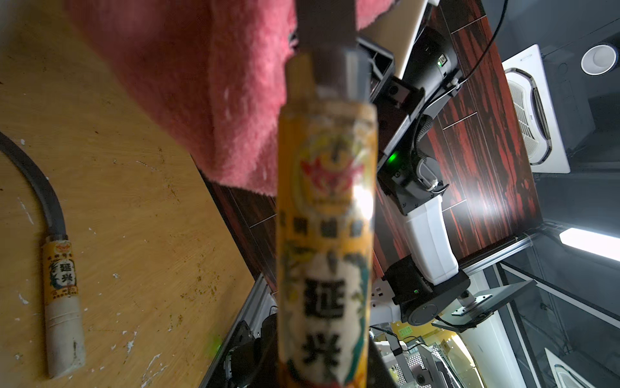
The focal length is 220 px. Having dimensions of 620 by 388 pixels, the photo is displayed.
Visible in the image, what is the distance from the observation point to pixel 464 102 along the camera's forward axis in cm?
65.6

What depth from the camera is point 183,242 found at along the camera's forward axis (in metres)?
0.443

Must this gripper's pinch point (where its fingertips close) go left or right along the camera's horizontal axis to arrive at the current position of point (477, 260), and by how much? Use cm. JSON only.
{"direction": "right", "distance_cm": 51.7}

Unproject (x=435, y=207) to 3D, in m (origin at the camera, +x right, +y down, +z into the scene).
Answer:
(0.172, 0.014, 0.318)

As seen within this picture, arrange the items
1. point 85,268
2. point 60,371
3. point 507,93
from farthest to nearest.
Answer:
point 507,93
point 85,268
point 60,371

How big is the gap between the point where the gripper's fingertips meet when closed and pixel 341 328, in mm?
49

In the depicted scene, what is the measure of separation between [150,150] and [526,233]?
1085 mm

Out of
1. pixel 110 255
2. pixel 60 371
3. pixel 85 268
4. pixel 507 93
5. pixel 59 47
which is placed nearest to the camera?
pixel 60 371

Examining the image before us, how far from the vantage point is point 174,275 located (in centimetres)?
39.0

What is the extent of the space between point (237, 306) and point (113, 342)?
10.92 inches

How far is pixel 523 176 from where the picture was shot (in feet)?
2.248

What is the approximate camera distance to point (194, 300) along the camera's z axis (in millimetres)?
408

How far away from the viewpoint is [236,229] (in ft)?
2.240

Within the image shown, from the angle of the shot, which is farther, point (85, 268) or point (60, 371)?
point (85, 268)

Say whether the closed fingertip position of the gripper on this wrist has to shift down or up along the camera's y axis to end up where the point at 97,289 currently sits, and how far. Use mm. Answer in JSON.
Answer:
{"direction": "down", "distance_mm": 58}

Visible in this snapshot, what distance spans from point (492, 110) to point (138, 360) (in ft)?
3.144

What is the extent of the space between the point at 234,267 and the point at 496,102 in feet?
2.910

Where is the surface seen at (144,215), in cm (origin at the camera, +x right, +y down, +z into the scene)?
(-30.5, 3.1, 38.1)

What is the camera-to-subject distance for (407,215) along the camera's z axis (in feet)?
1.044

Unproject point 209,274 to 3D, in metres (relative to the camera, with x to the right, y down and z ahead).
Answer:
(-0.238, 0.159, 0.477)

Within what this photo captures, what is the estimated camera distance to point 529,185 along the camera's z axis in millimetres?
689

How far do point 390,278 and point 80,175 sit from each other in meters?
0.519

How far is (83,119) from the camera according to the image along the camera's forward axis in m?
0.348

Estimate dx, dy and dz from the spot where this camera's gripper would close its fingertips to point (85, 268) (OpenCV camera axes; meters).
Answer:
(-0.288, 0.033, 0.172)

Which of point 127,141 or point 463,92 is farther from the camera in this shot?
point 463,92

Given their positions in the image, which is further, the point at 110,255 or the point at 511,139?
the point at 511,139

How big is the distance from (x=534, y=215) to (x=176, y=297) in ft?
3.315
